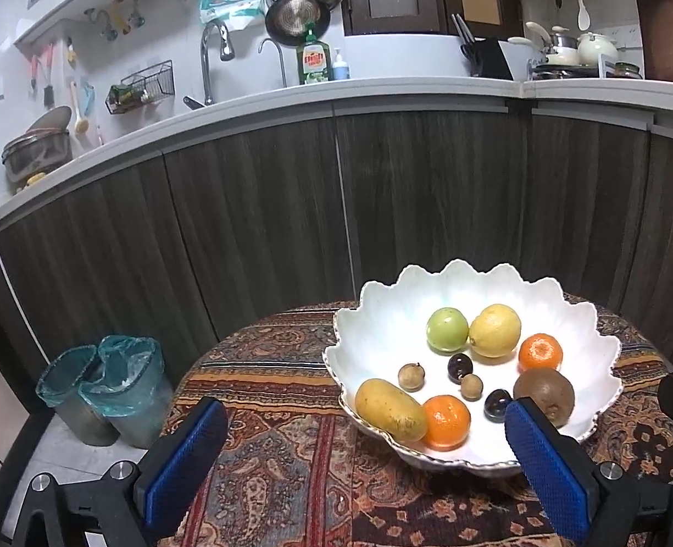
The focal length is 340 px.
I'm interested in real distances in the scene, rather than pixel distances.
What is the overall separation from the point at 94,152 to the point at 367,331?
798 millimetres

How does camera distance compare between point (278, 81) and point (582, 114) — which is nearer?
point (582, 114)

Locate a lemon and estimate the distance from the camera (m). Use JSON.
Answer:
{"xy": [495, 331], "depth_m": 0.310}

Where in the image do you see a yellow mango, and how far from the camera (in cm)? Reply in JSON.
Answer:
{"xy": [390, 408], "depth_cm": 22.5}

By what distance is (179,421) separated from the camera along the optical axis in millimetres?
311

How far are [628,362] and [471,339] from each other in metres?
0.212

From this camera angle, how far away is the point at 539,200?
659mm

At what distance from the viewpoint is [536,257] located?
0.713 m

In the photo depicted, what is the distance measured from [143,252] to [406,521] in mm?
853

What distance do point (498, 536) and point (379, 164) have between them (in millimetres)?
695

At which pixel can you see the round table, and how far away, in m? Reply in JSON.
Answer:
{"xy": [287, 506], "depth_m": 0.219}

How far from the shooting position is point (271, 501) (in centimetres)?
22.5

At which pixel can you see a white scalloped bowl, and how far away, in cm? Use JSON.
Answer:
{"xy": [485, 281], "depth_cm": 39.2}

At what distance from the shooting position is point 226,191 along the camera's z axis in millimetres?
734

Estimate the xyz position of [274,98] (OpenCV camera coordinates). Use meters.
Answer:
(-0.134, -0.365, 0.630)

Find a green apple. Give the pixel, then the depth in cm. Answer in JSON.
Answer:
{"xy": [446, 329], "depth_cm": 33.9}

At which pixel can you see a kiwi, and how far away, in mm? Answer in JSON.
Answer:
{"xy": [544, 393], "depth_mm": 220}

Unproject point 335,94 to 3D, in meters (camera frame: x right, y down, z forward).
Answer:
(-0.008, -0.369, 0.630)

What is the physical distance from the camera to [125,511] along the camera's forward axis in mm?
49

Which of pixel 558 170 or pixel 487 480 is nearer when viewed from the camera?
pixel 487 480

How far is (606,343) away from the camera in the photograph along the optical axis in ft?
0.801

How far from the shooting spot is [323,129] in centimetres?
68.0

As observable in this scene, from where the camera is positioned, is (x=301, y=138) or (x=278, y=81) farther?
(x=278, y=81)
